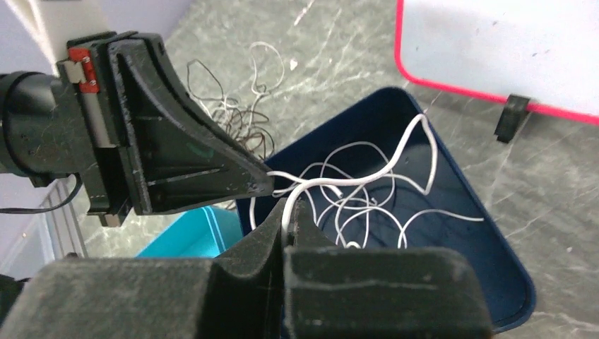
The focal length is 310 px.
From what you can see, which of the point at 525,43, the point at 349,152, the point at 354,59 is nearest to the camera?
the point at 525,43

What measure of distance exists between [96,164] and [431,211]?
9.34 inches

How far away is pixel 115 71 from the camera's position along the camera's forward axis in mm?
145

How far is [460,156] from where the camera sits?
0.260 m

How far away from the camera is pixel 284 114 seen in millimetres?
373

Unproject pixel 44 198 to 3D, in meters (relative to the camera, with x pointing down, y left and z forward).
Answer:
(0.062, 0.537, 0.626)

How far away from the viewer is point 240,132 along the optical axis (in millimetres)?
402

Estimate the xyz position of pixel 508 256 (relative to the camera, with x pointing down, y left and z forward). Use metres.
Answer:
(0.064, -0.148, 0.220)

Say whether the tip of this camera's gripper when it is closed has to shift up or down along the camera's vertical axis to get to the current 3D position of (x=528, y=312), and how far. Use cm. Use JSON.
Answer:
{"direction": "down", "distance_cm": 6.6}

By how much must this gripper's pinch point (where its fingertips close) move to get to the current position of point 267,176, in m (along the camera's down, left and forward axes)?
(-0.013, 0.020, 0.062)

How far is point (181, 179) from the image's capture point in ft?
0.631

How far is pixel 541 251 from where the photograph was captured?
21.5 centimetres

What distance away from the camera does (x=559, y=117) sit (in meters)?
0.233

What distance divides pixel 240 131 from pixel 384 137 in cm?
19.5

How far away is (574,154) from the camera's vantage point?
22.1 centimetres

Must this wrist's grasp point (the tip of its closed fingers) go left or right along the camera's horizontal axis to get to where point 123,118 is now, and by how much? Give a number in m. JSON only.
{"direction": "left", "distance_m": 0.088}

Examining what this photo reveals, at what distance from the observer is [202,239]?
374 millimetres

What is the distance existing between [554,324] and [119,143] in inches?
11.36

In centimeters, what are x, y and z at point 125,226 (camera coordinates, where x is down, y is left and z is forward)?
(9.0, 27.6, 46.8)

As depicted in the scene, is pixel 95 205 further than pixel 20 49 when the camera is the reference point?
No

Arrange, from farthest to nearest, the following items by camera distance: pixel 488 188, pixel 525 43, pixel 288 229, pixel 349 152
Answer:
1. pixel 349 152
2. pixel 488 188
3. pixel 525 43
4. pixel 288 229

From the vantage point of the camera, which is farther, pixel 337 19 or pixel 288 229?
pixel 337 19

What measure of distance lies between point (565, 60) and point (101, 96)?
0.270 m

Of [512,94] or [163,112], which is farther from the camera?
[512,94]

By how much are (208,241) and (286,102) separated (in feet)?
0.637

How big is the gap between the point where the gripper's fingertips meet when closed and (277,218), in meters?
0.038

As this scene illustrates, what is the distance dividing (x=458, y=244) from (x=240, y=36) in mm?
407
